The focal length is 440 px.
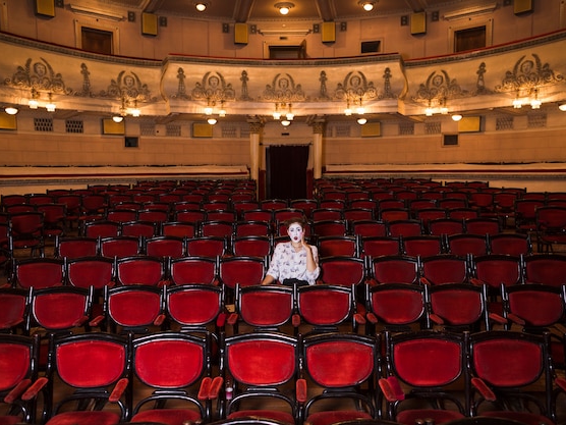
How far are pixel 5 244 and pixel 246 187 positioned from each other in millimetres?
7310

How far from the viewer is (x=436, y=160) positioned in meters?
17.3

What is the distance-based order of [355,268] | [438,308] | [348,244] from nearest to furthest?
1. [438,308]
2. [355,268]
3. [348,244]

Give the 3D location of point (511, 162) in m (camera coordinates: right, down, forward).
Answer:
(7.80, -1.70, 14.90)

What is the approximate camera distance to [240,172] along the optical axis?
17.9 m

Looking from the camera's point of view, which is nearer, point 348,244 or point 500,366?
point 500,366

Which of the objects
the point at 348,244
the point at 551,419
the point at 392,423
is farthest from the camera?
the point at 348,244

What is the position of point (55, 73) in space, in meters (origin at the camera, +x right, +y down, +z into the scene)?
(-7.14, -4.35, 13.70)

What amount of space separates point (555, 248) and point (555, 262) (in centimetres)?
394

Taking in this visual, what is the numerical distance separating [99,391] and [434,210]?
6.17m

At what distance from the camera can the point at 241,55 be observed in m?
19.3

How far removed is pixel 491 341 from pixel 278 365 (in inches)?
54.8

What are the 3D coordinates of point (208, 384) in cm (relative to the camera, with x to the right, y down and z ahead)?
(-47, 107, 271)

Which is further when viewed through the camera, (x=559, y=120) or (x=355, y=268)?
(x=559, y=120)

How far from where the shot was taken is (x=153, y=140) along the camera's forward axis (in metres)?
17.8

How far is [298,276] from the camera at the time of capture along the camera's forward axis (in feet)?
15.2

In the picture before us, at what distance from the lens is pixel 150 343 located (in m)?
2.86

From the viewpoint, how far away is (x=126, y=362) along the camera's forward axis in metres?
2.87

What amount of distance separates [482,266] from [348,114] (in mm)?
11260

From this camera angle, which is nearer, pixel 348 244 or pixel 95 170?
pixel 348 244

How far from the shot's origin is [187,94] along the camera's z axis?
50.3 ft

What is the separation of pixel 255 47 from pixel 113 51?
19.4ft

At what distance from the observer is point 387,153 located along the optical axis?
18203mm
